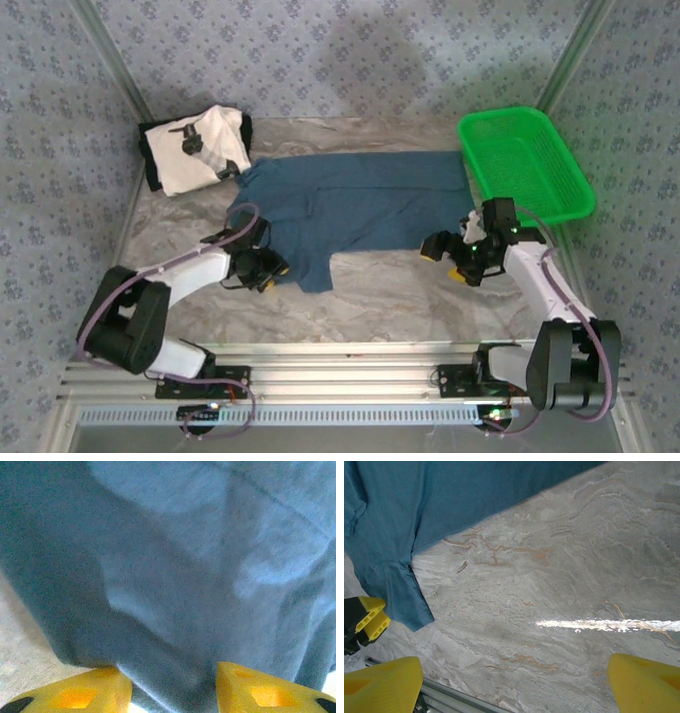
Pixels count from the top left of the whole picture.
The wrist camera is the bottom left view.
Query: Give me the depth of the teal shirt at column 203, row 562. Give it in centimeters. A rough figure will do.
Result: 8 cm
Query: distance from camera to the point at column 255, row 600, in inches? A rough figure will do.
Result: 4 in
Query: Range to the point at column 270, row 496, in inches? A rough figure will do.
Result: 3 in
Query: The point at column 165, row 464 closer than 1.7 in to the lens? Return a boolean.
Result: False
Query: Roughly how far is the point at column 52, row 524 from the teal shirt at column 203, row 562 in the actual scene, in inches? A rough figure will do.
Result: 2 in
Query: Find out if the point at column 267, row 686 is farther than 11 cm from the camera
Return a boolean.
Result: False
